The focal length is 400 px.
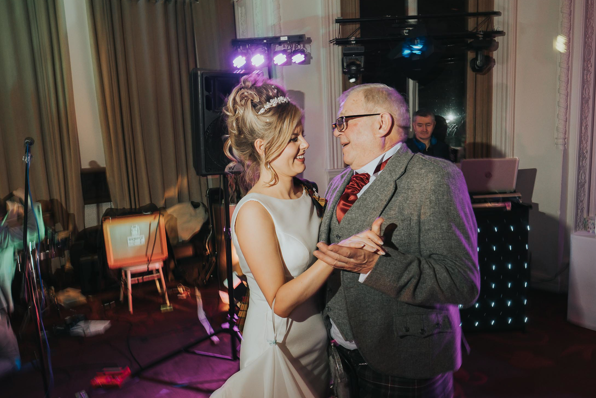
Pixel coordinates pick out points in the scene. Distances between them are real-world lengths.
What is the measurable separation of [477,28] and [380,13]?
1.13 metres

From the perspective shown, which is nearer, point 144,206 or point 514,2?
point 514,2

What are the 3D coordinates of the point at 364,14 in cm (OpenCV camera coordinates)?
(80, -222, 484)

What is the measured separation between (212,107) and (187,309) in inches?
92.9

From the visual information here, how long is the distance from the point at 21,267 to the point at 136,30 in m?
3.01

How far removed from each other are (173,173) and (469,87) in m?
3.84

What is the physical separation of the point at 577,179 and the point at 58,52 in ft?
18.9

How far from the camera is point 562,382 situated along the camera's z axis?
2.66 m

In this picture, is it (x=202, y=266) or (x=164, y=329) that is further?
(x=202, y=266)

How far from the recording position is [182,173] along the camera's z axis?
538cm

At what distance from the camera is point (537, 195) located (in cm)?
434

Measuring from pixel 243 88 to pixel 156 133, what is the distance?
3.87 meters

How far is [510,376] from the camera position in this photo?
2.74 metres

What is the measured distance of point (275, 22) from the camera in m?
4.41

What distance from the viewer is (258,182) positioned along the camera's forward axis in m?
1.62

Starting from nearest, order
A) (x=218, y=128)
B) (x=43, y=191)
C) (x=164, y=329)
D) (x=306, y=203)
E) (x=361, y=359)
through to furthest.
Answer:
(x=361, y=359) → (x=306, y=203) → (x=218, y=128) → (x=164, y=329) → (x=43, y=191)

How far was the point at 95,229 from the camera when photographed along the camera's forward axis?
4.95m

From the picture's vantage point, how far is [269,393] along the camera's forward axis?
1.26 meters

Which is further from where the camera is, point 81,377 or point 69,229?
point 69,229

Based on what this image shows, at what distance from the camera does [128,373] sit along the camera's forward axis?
9.85 ft

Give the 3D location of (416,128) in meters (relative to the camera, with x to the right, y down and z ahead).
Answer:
(1.24, -0.73, 4.17)

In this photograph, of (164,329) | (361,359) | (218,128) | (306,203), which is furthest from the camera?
(164,329)

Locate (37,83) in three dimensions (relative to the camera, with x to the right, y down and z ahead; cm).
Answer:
(-290, -129, 451)
